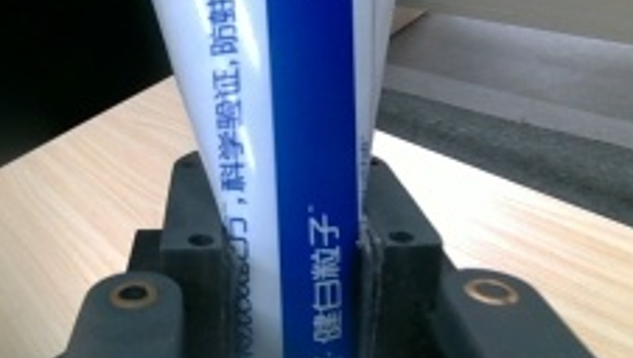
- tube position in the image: (287, 174)
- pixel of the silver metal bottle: not in view
